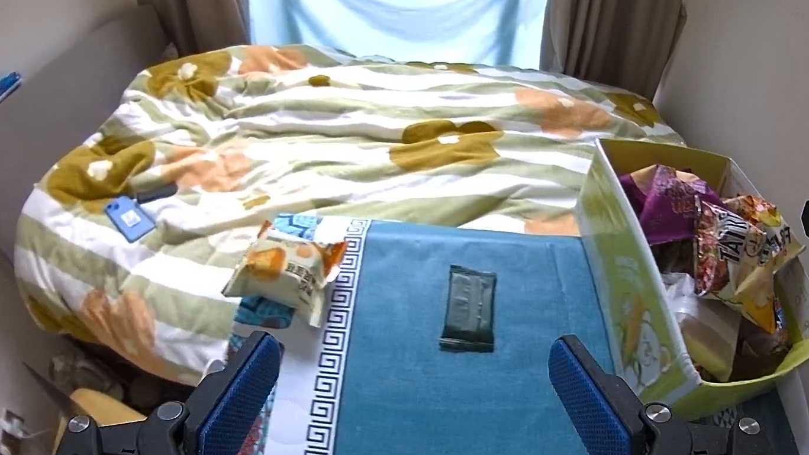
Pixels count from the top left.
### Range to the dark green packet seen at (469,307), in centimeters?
about 36.2 cm

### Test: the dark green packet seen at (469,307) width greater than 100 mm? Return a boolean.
false

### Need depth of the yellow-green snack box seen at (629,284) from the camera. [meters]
about 0.288 m

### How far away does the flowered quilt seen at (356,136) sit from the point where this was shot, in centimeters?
about 86.9 cm

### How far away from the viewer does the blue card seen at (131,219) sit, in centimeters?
about 63.7 cm

